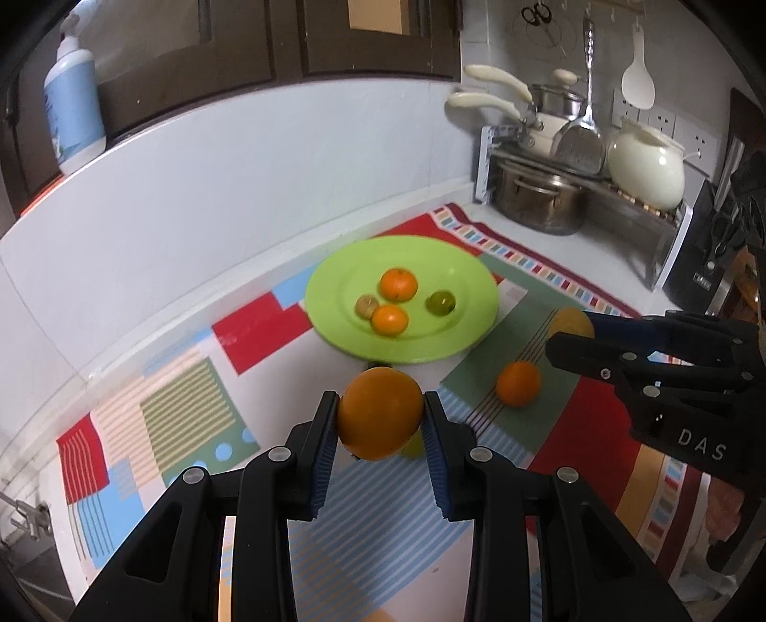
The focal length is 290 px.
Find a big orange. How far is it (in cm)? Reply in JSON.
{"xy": [381, 414], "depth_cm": 9.5}
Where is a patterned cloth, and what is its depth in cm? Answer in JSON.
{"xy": [192, 412], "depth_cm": 23.9}
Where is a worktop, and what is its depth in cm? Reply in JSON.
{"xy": [299, 379], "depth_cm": 26.6}
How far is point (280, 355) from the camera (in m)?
0.287
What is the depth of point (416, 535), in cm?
16.6
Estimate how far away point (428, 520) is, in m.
0.173
